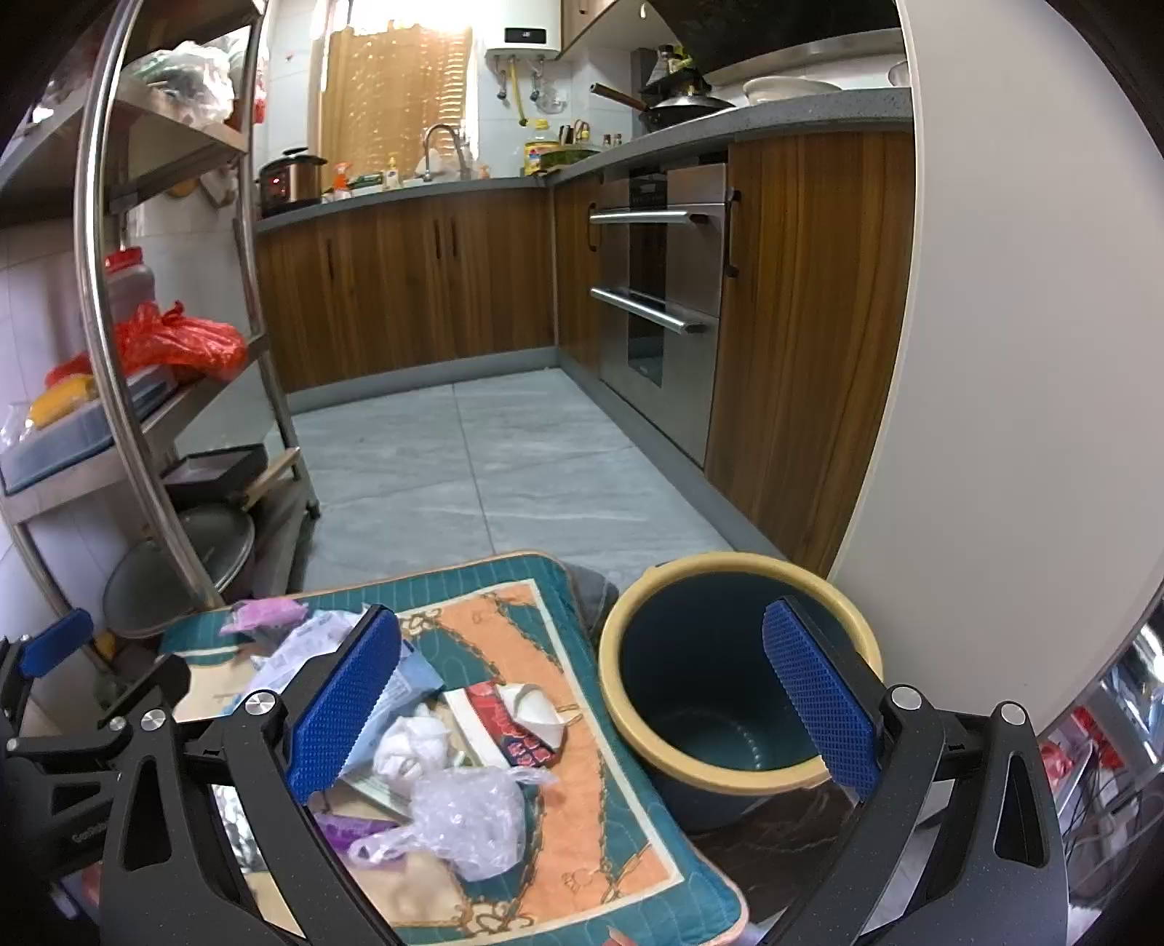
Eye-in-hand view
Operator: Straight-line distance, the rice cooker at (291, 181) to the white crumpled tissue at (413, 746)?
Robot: Approx. 1886 millimeters
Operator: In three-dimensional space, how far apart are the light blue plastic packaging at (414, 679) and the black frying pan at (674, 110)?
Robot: Approx. 1350 millimeters
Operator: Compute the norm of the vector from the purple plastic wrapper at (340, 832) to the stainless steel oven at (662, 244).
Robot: Approx. 1030 millimeters
